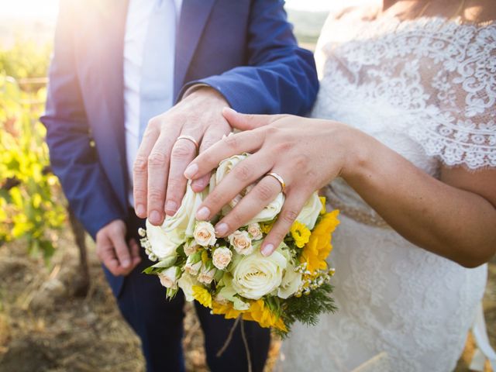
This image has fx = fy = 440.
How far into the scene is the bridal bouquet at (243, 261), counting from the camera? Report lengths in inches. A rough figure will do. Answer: Around 17 inches.
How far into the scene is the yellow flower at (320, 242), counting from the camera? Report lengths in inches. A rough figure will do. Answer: Around 18 inches.
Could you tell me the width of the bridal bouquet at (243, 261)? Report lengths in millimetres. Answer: Roughly 197 millimetres.
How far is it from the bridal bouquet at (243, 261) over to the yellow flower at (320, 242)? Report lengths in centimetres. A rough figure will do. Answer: They're about 9 centimetres apart.
